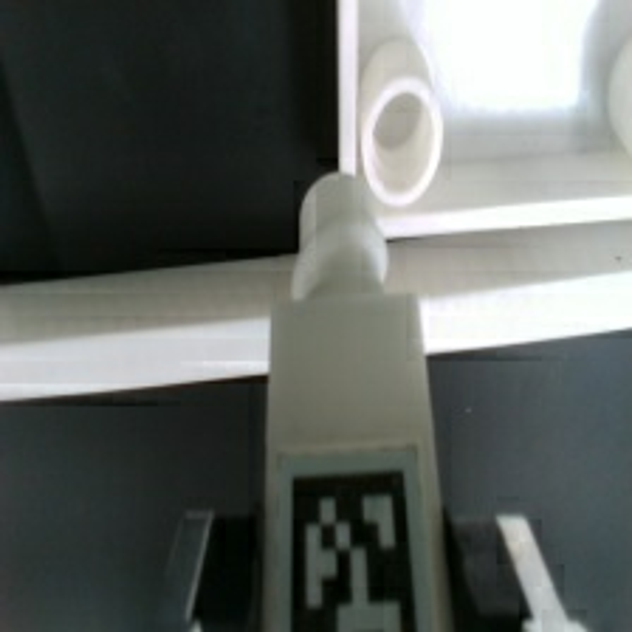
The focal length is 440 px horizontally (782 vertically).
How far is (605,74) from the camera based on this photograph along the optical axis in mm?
202

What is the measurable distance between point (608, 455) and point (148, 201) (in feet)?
0.97

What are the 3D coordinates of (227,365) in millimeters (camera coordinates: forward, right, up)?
(222, -46, -15)

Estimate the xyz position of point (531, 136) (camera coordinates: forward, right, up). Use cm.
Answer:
(21.2, 10.0, 4.6)

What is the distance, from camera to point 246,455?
286 millimetres

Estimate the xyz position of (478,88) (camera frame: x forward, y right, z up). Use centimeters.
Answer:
(20.3, 7.2, 5.7)

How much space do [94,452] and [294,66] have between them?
0.625ft

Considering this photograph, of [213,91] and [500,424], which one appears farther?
[500,424]

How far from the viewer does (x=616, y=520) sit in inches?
12.48

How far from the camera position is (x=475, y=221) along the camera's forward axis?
7.79 inches

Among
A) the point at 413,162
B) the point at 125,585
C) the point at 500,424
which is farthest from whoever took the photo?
the point at 125,585

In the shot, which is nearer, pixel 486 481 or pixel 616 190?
pixel 616 190

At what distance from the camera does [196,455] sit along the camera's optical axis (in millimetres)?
285

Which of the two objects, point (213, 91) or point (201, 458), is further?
point (201, 458)

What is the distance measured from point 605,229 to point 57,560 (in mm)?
363

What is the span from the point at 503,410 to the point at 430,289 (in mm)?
97

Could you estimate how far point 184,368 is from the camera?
8.72 inches

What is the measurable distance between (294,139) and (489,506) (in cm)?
20.2

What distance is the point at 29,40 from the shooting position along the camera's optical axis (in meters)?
0.20

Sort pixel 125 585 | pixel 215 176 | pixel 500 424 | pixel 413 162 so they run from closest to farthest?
pixel 413 162
pixel 215 176
pixel 500 424
pixel 125 585

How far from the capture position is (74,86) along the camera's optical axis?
0.20 meters

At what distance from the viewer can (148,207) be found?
0.22 m

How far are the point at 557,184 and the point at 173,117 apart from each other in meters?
0.18
